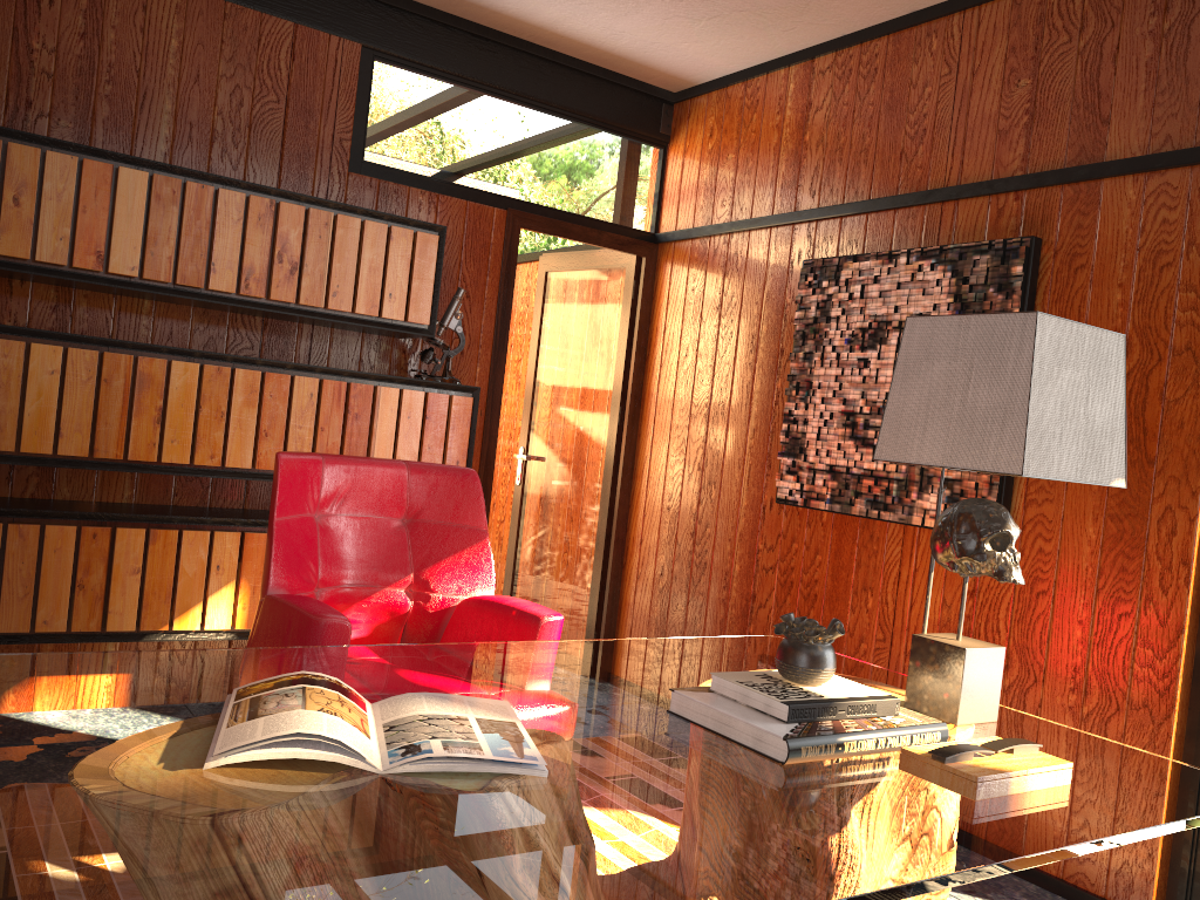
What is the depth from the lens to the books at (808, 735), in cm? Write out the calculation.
Opposite edges: (669, 710), (948, 739)
Actual size across the line of sight ≈ 46.5 cm
Size in pixels = √((948 - 669)² + (739 - 710)²) = 281 px
Focal length ≈ 1040 px
Distance = focal length × actual size / size in pixels = 1040 × 46.5 / 281 = 172.1 cm
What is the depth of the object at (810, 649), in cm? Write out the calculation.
Opposite edges: (808, 618), (808, 686)
Actual size across the line of sight ≈ 11.6 cm
Size in pixels = 686 - 618 = 68 px
Distance = focal length × actual size / size in pixels = 1040 × 11.6 / 68 = 177.4 cm
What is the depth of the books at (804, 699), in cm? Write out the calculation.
Opposite edges: (711, 687), (898, 702)
Actual size across the line of sight ≈ 31.5 cm
Size in pixels = √((898 - 711)² + (702 - 687)²) = 188 px
Distance = focal length × actual size / size in pixels = 1040 × 31.5 / 188 = 174.3 cm
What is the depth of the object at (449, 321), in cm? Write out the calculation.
Opposite edges: (459, 287), (440, 381)
Actual size across the line of sight ≈ 34.5 cm
Size in pixels = √((459 - 440)² + (381 - 287)²) = 96 px
Distance = focal length × actual size / size in pixels = 1040 × 34.5 / 96 = 373.8 cm
